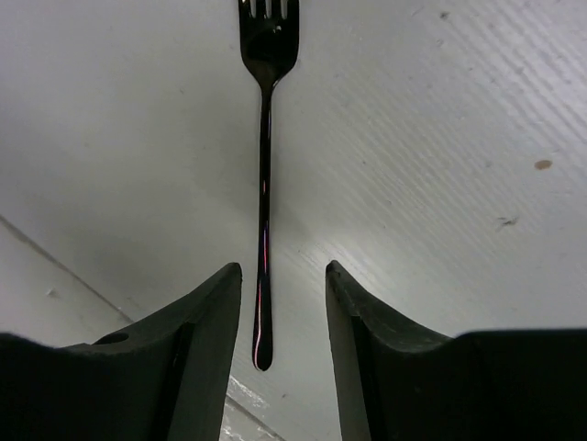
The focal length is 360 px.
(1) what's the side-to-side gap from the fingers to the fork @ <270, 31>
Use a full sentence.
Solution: The side-to-side move that centers the gripper on the fork @ <270, 31> is 0.4 cm to the left.
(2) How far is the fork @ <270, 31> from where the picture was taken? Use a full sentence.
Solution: The depth of the fork @ <270, 31> is 13.4 cm.
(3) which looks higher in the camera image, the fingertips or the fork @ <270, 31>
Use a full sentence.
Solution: In the camera image, the fork @ <270, 31> appears higher than the fingertips.
